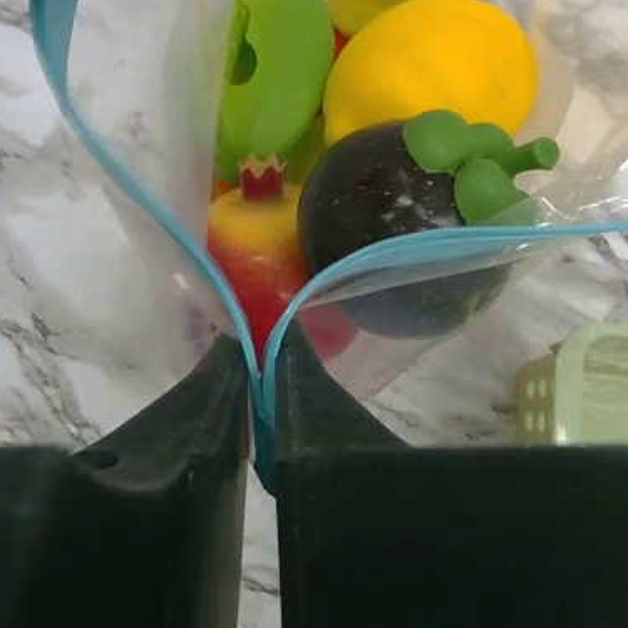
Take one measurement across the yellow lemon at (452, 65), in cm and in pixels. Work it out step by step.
True size: about 7.0 cm
Opposite edges: (331, 72), (535, 61)
Size in pixels = sqrt((535 - 331)^2 + (72 - 61)^2) = 204 px
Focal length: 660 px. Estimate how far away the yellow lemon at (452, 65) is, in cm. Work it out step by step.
Depth = focal length * true size / size in pixels = 660 * 7.0 / 204 = 22.6 cm
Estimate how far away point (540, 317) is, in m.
0.333
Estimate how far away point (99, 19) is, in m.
0.369
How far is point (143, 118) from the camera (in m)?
0.355
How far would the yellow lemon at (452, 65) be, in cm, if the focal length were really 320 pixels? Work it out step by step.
Depth = focal length * true size / size in pixels = 320 * 7.0 / 204 = 11.0 cm
